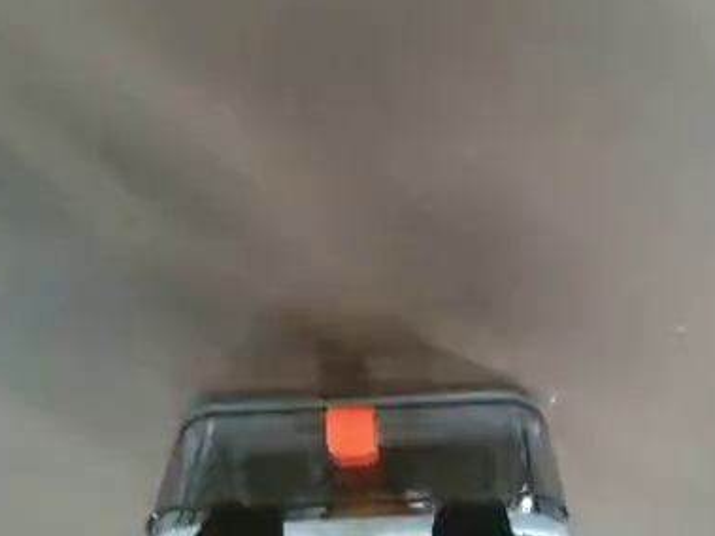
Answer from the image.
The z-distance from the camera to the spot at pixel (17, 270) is 22.8 cm.
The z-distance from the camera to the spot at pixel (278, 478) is 23.1 cm.
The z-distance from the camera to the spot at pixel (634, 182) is 19.8 cm.
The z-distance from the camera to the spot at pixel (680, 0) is 16.8 cm.
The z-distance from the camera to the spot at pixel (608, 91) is 18.2 cm.
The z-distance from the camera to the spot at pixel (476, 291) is 22.4 cm.
